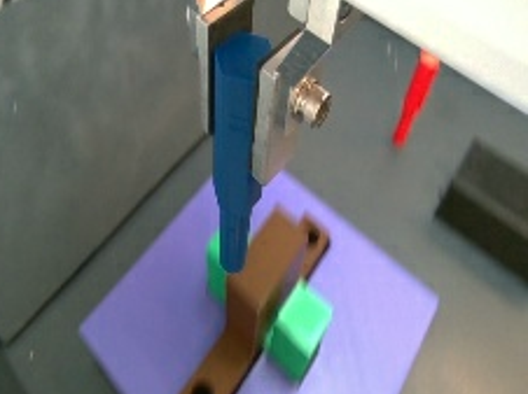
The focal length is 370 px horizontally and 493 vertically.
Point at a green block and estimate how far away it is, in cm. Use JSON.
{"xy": [295, 339], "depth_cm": 26.0}
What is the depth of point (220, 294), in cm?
32.3
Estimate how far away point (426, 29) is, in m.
0.065
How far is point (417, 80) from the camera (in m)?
0.425
